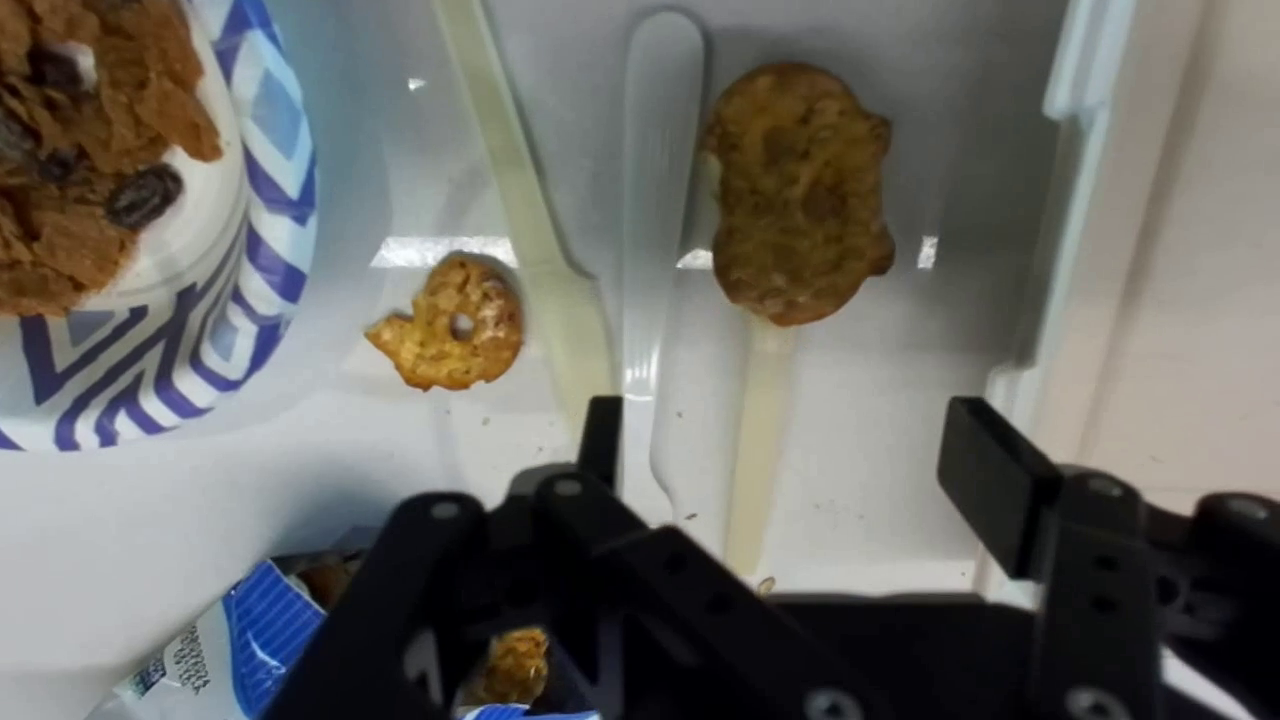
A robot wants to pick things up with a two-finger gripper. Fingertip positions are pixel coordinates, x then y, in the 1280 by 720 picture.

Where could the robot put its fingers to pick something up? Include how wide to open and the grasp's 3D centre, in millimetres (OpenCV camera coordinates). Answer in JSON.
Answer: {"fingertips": [[662, 206], [927, 179]], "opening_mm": 62, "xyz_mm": [35, -40, 174]}

